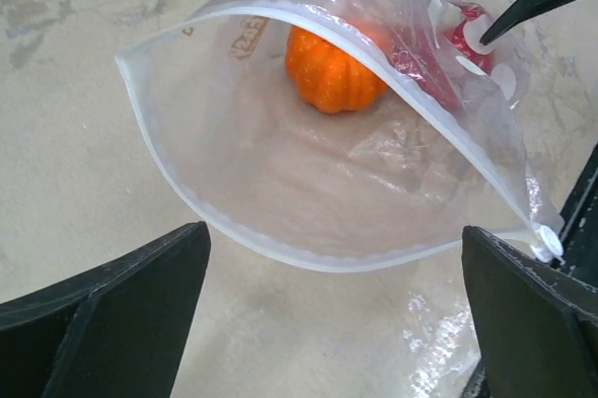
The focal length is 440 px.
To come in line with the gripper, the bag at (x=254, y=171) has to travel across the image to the right.
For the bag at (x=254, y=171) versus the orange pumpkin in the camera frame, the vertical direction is down.
